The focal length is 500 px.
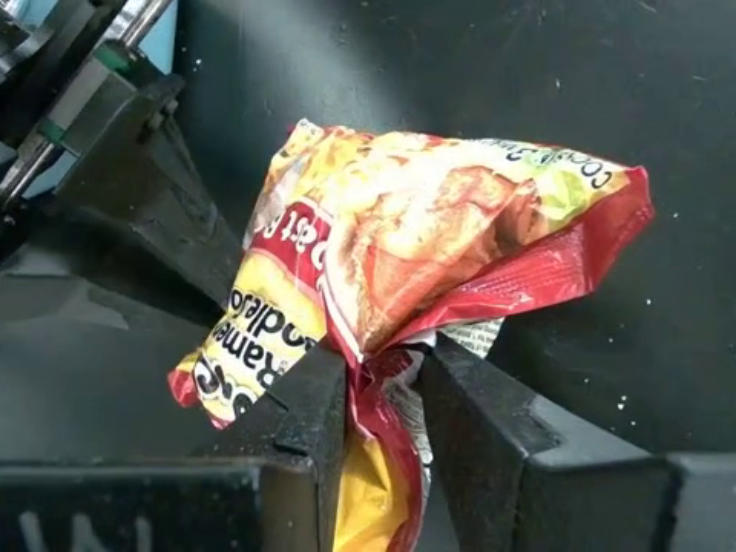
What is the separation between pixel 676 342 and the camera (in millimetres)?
125

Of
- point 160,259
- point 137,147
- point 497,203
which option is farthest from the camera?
point 160,259

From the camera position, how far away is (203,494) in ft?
0.111

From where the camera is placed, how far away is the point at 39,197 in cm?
13.4

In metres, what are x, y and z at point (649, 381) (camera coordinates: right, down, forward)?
(0.069, 0.026, 0.125)

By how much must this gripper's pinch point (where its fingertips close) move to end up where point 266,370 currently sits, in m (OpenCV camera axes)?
(-0.029, 0.004, 0.005)

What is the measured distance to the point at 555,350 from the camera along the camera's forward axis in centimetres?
13.7

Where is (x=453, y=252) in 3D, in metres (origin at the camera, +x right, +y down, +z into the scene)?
(0.016, -0.005, 0.099)

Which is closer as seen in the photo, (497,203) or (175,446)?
(497,203)

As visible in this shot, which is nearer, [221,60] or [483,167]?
[483,167]

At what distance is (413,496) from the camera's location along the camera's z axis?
10.5cm

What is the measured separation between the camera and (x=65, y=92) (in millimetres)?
113

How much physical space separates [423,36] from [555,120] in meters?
0.065

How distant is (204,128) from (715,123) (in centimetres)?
19.9

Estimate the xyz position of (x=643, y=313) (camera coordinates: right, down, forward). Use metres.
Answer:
(0.070, 0.010, 0.130)

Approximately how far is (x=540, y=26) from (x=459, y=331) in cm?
11.5

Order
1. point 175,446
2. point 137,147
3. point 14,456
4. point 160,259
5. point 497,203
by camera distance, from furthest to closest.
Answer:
1. point 14,456
2. point 175,446
3. point 160,259
4. point 137,147
5. point 497,203

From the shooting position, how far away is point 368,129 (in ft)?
0.618

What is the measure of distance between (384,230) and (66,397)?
0.198 m

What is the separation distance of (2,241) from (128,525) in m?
0.121

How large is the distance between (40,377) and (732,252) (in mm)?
281

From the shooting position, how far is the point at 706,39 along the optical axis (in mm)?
142

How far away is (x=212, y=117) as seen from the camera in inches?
9.21

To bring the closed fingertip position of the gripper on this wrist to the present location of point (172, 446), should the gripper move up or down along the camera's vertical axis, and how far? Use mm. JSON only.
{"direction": "down", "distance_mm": 47}

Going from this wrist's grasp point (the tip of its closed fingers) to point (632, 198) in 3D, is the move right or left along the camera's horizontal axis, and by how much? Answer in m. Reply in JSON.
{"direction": "right", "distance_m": 0.046}

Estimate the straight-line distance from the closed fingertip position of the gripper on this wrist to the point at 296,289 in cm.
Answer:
2.7

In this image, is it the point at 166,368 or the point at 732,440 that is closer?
the point at 732,440
